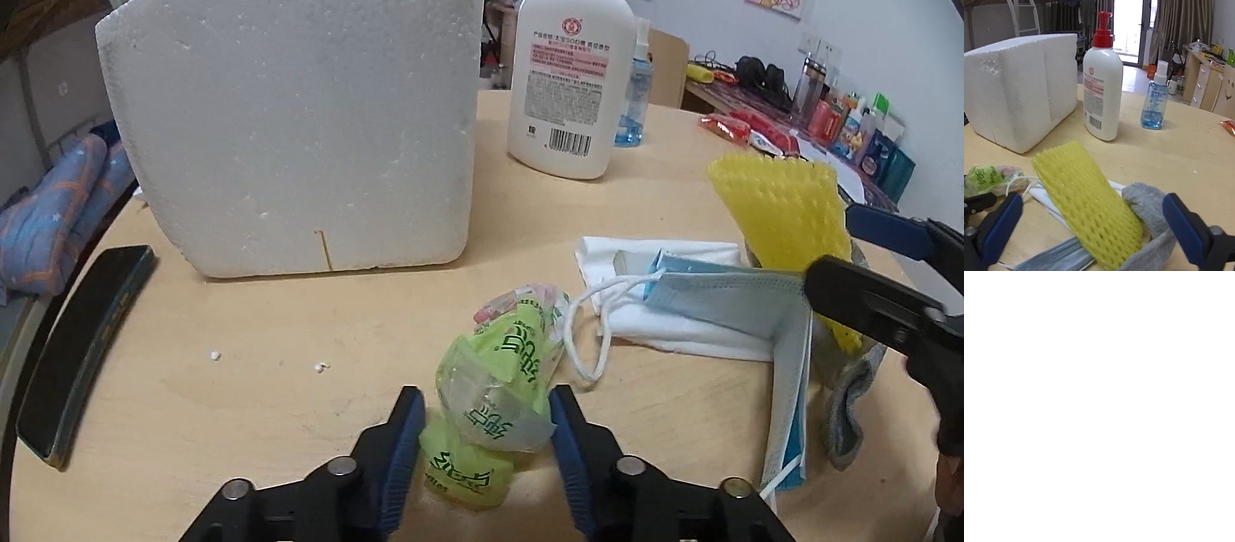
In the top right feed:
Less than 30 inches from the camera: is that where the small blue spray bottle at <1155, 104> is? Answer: Yes.
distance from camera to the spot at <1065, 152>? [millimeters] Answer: I'd say 125 millimeters.
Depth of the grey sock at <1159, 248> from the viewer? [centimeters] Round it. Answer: Somewhere near 11 centimeters.
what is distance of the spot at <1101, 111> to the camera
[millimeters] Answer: Around 256 millimeters.
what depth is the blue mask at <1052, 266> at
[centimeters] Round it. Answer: The blue mask at <1052, 266> sits about 11 centimeters away.
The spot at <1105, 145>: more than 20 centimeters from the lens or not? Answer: Yes.
